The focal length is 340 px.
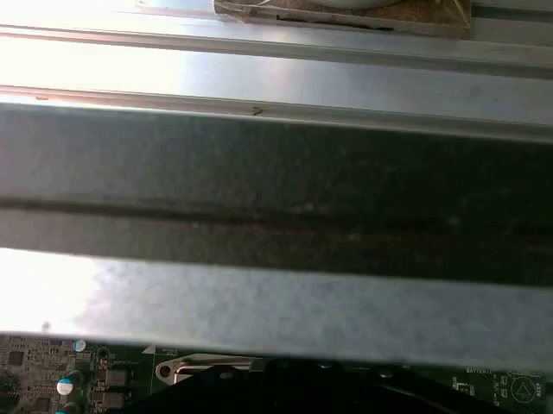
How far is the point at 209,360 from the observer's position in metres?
0.168

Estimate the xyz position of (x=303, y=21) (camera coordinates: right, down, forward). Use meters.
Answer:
(0.019, -0.121, 0.216)

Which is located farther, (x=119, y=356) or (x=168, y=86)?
(x=168, y=86)

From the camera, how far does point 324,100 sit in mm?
212

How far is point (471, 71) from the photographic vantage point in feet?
0.708

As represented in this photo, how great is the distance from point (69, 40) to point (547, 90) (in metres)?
0.306

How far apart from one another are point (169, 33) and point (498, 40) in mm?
211

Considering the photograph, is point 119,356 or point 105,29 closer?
point 119,356

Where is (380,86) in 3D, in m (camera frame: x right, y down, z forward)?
(0.066, -0.078, 0.213)

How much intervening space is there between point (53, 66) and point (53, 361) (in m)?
0.174

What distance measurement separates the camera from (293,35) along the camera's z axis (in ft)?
0.708

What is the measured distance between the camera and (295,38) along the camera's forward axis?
216 millimetres

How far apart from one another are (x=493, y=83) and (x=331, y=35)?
0.107m

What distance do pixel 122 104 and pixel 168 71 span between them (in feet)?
0.116

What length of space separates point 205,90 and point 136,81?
0.044 metres

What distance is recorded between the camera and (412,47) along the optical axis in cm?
21.6

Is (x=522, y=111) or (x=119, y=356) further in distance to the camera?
(x=522, y=111)

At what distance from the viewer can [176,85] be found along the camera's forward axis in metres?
0.212

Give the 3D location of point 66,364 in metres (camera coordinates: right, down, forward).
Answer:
(-0.103, 0.076, 0.168)

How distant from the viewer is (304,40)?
8.49 inches

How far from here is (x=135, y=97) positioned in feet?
0.693
